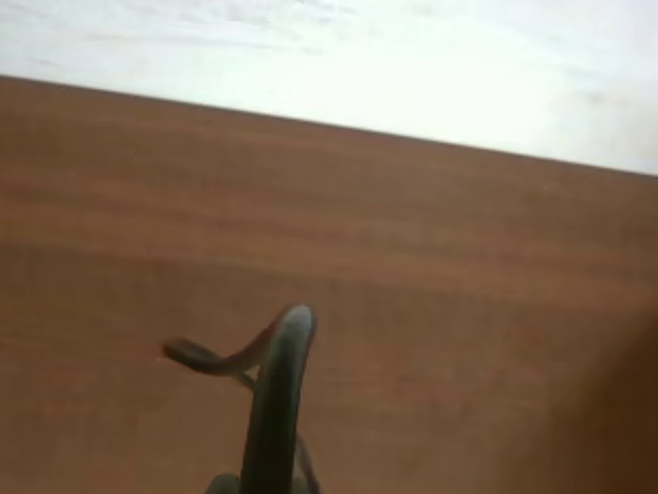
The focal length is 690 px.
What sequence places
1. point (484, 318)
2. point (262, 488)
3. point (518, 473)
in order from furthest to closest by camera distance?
point (484, 318)
point (518, 473)
point (262, 488)

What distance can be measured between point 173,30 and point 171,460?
12.78 inches

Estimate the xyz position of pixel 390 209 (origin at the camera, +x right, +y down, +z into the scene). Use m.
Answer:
(0.054, -0.033, 0.626)

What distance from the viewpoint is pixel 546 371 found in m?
0.605

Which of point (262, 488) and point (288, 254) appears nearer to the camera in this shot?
point (262, 488)

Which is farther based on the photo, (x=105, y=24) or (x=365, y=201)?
(x=365, y=201)

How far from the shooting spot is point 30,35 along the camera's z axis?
1.740 feet

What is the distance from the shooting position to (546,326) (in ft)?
2.042

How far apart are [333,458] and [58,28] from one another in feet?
1.293

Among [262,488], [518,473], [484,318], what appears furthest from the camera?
[484,318]

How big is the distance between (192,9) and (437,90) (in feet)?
0.705

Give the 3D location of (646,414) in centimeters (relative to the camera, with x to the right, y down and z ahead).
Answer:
(27.3, 14.5, 61.5)

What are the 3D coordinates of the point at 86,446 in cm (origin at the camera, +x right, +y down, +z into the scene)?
(-17.6, 14.4, 48.2)

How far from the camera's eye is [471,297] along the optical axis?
61.4 centimetres

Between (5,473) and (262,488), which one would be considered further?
(5,473)

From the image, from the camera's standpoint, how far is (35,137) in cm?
56.3

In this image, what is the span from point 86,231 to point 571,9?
0.399 m

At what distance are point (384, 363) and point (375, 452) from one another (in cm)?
7.2

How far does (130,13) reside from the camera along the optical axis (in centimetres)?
51.1

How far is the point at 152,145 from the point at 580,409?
0.429 meters

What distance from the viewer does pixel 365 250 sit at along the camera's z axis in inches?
23.77

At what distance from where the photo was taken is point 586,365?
2.026 feet

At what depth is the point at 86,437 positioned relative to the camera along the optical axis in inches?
19.07
